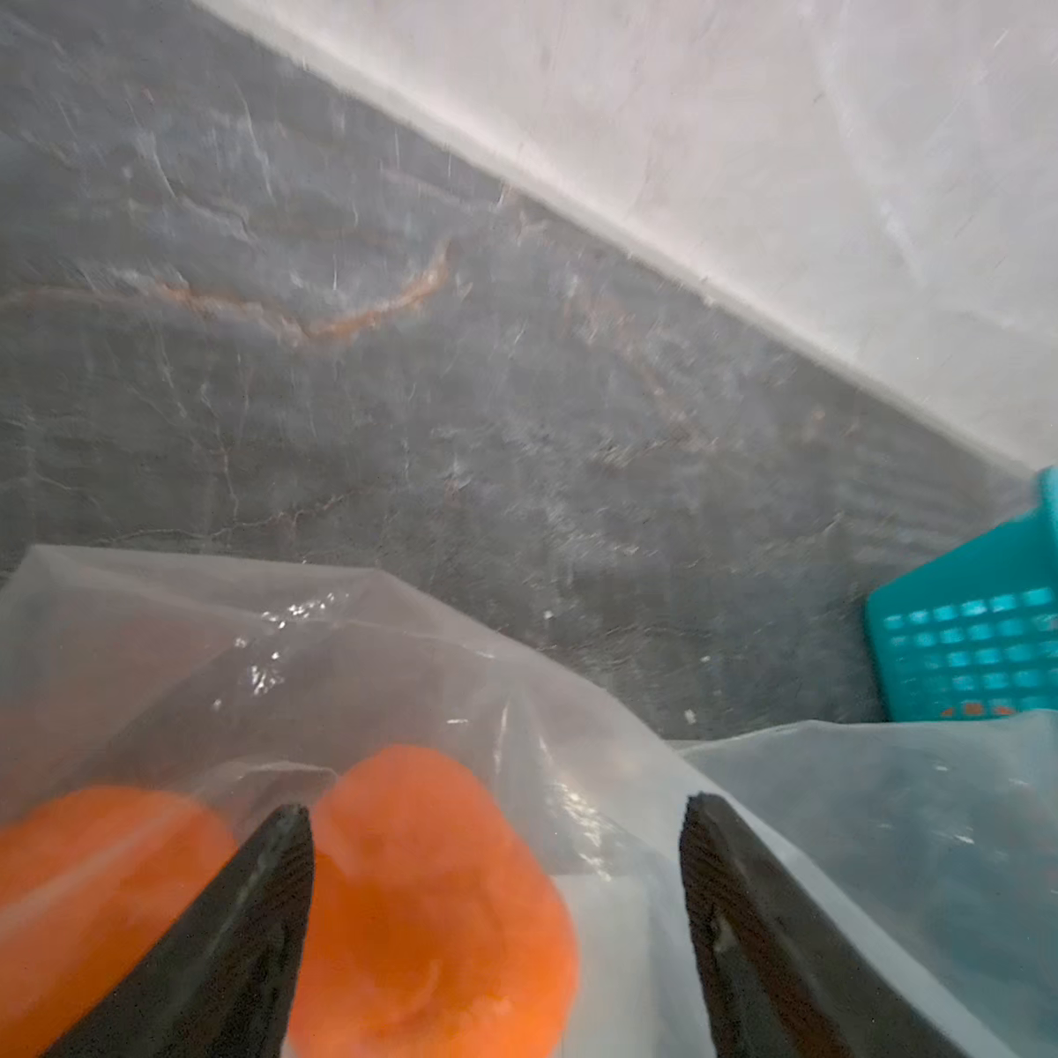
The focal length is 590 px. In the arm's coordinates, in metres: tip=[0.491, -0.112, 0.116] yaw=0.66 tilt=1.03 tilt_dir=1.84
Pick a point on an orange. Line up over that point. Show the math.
Orange: pixel (439, 960)
Spot straight below the gripper: (325, 828)
Offset right in the image ≈ 0.011 m
Offset up in the image ≈ -0.022 m
Image right, in the arm's axes = (cos(yaw), sin(yaw)) = (cos(0.66), sin(0.66)) = (0.790, 0.613)
Image up, in the arm's axes = (-sin(yaw), cos(yaw)) = (-0.613, 0.790)
Move = offset right × image right + offset up × image up = 0.011 × (0.790, 0.613) + (-0.022) × (-0.613, 0.790) = (0.022, -0.011) m
New position = tip + move = (0.491, -0.112) + (0.022, -0.011) = (0.513, -0.123) m
Distance to move = √(0.022² + (-0.011)²) = 0.025 m
Lined up before moving (within 0.02 m)? 0.025 ≥ 0.02, so no
